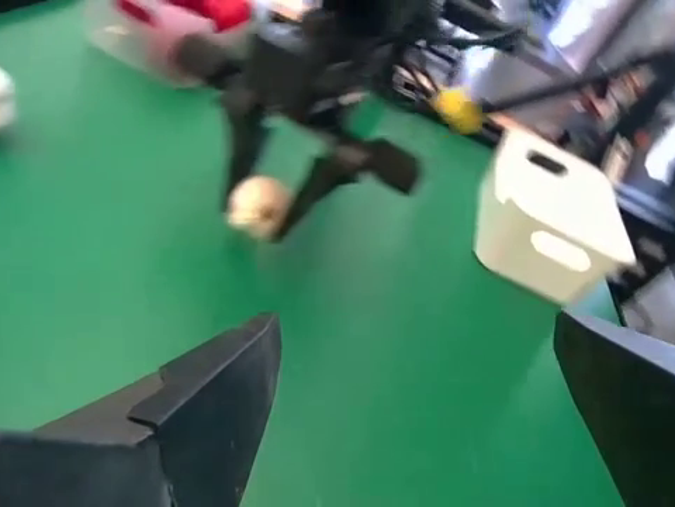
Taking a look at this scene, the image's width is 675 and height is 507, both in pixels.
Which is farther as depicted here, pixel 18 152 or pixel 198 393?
pixel 18 152

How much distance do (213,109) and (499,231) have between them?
1.067 ft

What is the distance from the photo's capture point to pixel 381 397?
1.052 ft

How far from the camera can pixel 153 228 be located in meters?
0.357

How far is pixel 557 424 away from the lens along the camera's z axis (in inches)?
14.10

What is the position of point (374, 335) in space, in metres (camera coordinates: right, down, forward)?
(0.030, 0.065, 0.358)

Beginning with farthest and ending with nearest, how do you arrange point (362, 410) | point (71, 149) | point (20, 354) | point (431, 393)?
point (71, 149)
point (431, 393)
point (362, 410)
point (20, 354)

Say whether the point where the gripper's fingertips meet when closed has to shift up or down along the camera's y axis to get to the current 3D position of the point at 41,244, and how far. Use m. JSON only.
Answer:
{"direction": "up", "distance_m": 0.026}

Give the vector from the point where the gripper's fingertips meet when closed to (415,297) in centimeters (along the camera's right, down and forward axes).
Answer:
(5.2, 1.9, 29.6)

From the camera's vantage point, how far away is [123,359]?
280 mm

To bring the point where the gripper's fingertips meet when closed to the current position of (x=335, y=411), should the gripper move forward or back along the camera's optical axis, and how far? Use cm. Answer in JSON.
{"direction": "forward", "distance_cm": 19.3}

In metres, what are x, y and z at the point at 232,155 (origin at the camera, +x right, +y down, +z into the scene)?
(-0.074, -0.070, 0.335)

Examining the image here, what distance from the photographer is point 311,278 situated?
378 millimetres

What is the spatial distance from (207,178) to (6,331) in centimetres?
19.9

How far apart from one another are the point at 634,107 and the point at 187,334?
0.667 meters

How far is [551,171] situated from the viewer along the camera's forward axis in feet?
1.888

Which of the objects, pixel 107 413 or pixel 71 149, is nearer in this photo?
pixel 107 413

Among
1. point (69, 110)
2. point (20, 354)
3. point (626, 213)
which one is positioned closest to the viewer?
point (20, 354)

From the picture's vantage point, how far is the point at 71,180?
0.362 metres

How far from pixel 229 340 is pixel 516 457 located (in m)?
0.310

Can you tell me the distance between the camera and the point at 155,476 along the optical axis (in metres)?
0.062

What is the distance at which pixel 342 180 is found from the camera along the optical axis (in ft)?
1.032

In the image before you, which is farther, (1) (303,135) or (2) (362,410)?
(1) (303,135)

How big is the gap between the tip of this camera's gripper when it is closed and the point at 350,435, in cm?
21.0

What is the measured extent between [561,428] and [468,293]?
0.142 metres

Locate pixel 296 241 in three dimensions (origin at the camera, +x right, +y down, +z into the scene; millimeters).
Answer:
(-35, -10, 401)

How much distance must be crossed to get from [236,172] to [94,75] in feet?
0.769
